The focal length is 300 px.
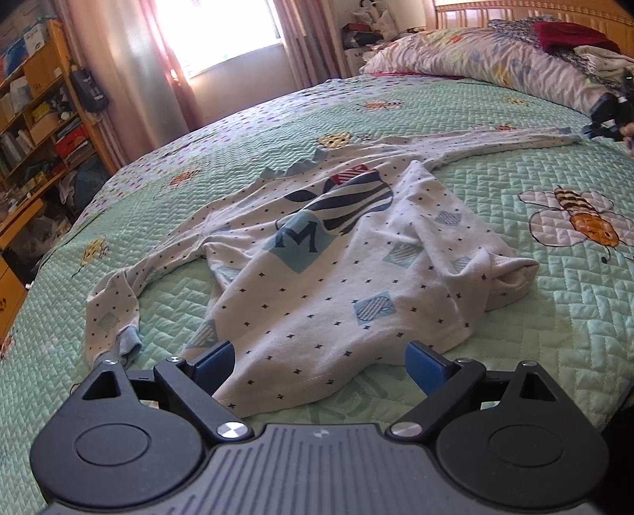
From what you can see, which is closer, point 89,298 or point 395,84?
point 89,298

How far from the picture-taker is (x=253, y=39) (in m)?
1.883

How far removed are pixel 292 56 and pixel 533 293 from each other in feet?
8.285

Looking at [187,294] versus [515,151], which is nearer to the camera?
[187,294]

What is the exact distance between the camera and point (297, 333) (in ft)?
0.693

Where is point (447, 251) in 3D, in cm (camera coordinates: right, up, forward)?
(10.7, 1.9, 23.1)

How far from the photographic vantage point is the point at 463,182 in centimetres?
34.2

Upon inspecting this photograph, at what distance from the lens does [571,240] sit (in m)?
0.219

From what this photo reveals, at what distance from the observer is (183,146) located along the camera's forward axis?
111.1cm

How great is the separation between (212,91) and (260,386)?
2475 mm

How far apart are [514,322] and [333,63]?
2.555 m

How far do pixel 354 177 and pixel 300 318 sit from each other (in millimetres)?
225

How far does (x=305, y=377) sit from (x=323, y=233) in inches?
6.45

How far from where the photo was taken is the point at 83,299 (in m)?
0.384

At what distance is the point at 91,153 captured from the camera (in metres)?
1.531

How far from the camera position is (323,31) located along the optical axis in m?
1.819

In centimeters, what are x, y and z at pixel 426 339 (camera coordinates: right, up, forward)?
(7.2, -4.5, 18.9)

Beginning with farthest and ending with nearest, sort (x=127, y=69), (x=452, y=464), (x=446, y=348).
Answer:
(x=127, y=69)
(x=446, y=348)
(x=452, y=464)

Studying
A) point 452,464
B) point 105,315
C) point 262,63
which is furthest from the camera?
point 262,63

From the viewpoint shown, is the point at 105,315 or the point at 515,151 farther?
the point at 515,151

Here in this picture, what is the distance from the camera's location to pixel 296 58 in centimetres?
194.7

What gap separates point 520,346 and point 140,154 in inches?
96.68

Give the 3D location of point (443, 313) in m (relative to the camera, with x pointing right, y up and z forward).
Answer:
(0.089, -0.029, 0.201)
